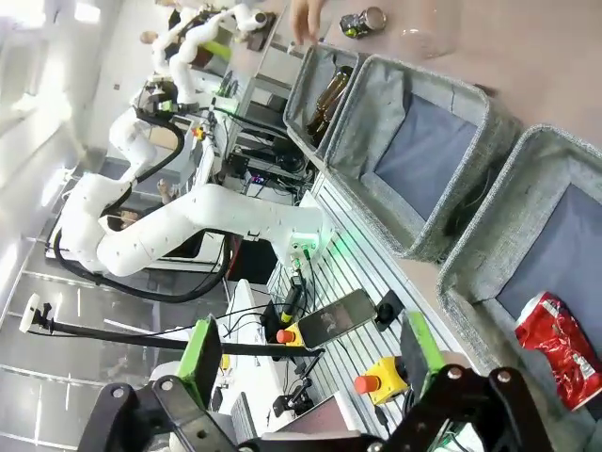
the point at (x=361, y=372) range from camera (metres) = 0.7
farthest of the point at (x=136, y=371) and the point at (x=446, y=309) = point at (x=136, y=371)
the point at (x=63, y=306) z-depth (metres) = 2.8
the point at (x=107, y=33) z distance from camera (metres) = 3.5
